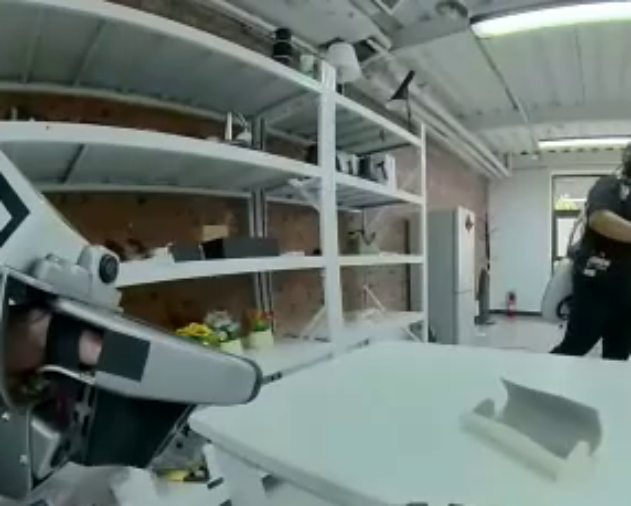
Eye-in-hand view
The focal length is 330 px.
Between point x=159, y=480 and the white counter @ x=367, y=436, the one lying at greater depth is point x=159, y=480.
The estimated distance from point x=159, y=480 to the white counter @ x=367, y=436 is 4 feet.
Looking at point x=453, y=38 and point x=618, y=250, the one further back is point x=453, y=38.
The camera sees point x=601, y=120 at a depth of 10 feet.
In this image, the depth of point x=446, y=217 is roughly 10 feet.
